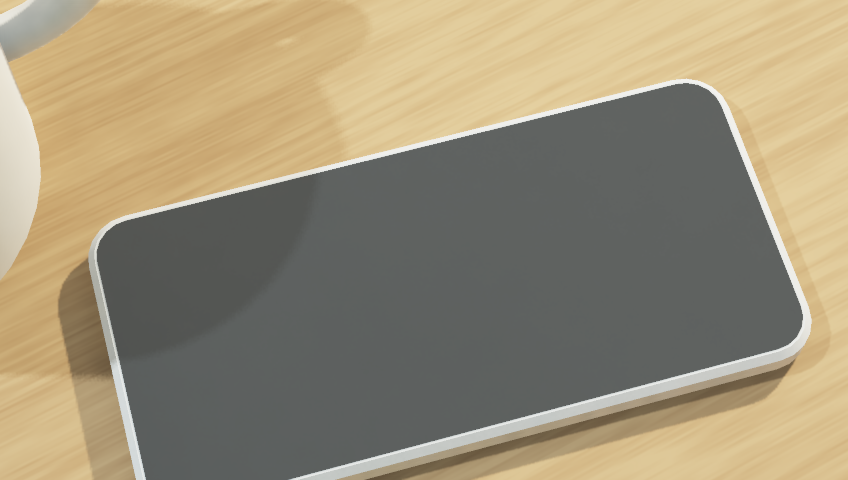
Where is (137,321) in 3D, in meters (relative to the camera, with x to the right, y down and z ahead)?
(-0.059, 0.017, 0.380)

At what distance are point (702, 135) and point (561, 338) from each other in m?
0.057

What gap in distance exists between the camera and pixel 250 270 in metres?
0.385

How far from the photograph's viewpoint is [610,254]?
38.6 centimetres

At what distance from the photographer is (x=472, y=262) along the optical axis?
386 mm

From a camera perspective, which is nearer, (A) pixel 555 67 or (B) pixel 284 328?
(B) pixel 284 328

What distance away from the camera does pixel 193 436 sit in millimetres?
370

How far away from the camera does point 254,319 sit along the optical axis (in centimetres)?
38.0

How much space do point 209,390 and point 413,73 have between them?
0.089m

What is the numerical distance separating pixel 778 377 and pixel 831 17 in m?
0.090

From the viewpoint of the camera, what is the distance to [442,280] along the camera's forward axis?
0.384m

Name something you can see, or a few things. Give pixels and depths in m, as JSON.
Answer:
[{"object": "phone", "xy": [447, 293], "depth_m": 0.383}]

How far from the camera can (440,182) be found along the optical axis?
394mm

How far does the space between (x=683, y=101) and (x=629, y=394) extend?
2.73 inches

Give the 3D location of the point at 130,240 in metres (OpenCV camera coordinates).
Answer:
(-0.062, 0.000, 0.388)

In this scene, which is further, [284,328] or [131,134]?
[131,134]

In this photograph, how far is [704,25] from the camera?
420 millimetres
